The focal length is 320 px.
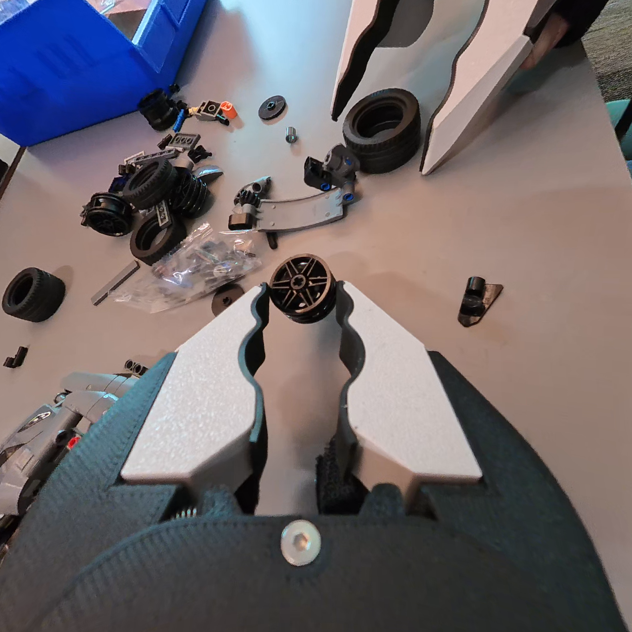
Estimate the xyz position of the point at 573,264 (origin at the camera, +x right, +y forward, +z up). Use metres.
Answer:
(0.111, 0.145, 0.022)

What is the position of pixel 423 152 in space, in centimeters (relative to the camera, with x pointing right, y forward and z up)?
(5.8, 17.9, 8.9)

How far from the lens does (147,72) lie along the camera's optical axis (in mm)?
298

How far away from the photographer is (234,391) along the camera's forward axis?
0.261ft

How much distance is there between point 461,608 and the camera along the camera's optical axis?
0.043m

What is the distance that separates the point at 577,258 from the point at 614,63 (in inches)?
56.80

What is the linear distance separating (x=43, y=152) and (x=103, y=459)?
508 millimetres

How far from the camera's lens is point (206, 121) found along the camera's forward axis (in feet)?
0.945

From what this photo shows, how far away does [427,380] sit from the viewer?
8.5cm

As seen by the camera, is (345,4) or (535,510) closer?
(535,510)

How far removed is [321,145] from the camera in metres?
0.226

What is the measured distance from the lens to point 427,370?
0.088 meters

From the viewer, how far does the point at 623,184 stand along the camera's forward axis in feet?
0.493

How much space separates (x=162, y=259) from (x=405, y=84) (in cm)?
20.1

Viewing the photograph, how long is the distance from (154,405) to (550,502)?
83 mm

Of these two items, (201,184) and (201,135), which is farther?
(201,135)

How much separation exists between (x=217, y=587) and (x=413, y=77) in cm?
27.5

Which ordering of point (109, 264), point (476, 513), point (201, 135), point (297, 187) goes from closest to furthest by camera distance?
point (476, 513) → point (297, 187) → point (109, 264) → point (201, 135)

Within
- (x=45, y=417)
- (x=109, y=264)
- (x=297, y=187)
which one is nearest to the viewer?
(x=45, y=417)

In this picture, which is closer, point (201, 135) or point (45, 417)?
point (45, 417)

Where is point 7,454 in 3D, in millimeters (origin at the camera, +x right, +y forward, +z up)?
(-161, 160, -72)

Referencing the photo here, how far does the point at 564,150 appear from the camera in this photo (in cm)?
16.5

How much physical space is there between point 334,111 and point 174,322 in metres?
0.171
